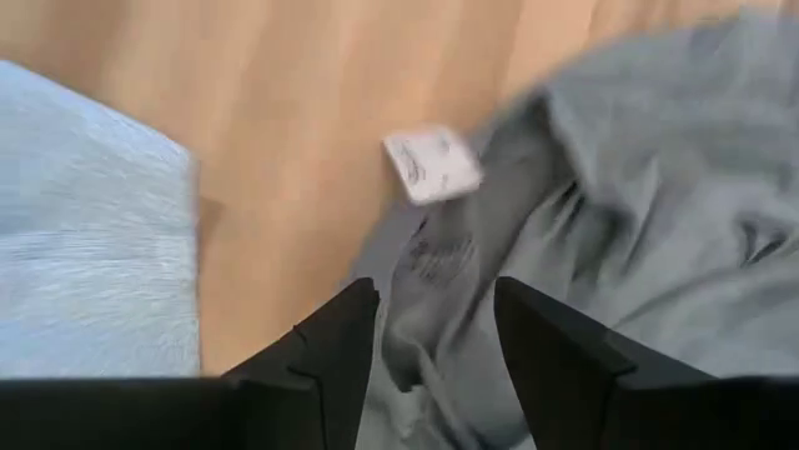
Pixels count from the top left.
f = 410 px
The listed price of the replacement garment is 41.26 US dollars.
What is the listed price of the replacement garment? 41.26 US dollars
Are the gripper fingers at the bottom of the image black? Yes, the gripper fingers are black.
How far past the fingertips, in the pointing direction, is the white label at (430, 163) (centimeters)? 9.9 centimetres
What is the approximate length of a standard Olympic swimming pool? 50 metres
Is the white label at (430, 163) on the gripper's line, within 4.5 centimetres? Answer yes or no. yes
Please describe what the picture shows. The picture shows a blurry view, past two black gripper fingers, of crumpled cloth with a small white tag and a pale blue material on a wood-toned surface.
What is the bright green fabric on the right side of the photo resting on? The fabric is grey, not green; it rests on a wooden-looking surface.
